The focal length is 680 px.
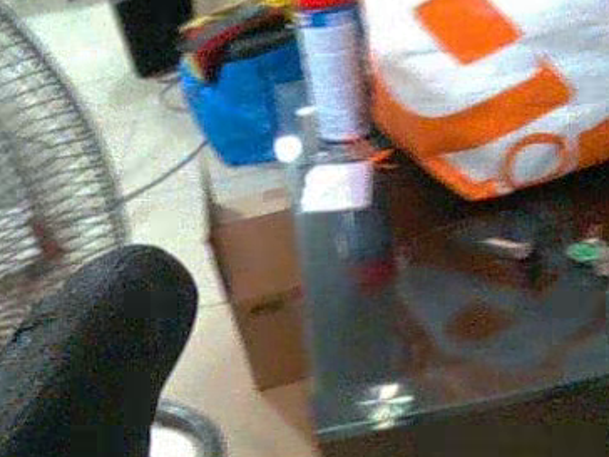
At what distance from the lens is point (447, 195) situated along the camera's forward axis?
1.907ft

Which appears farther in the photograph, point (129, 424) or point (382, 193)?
point (382, 193)

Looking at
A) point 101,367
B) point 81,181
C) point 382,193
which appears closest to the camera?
point 101,367

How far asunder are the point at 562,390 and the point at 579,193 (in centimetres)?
20.7

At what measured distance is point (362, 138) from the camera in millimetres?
684

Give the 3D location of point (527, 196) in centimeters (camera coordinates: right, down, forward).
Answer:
(18.4, -2.6, 55.6)

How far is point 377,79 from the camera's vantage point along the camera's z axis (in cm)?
56.8

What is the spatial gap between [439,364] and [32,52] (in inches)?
12.13

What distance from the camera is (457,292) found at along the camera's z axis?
48.3 centimetres

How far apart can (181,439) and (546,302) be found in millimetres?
355

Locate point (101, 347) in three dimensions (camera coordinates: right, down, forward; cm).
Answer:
(-2.3, 1.3, 7.7)

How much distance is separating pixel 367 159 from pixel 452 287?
0.204 meters

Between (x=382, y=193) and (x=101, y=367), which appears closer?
(x=101, y=367)

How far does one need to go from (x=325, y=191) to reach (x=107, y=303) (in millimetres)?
546

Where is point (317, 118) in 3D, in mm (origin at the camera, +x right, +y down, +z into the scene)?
(12, -111, 698)

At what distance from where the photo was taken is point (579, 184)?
1.820 feet

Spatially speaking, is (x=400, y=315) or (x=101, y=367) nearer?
(x=101, y=367)

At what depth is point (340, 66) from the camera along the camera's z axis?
0.638 meters

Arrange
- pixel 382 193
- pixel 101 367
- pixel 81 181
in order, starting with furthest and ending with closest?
pixel 382 193 > pixel 81 181 > pixel 101 367

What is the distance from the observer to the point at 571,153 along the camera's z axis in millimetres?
537

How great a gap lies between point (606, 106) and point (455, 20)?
139mm

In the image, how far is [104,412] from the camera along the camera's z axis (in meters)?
0.076

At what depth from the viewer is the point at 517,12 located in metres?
0.481
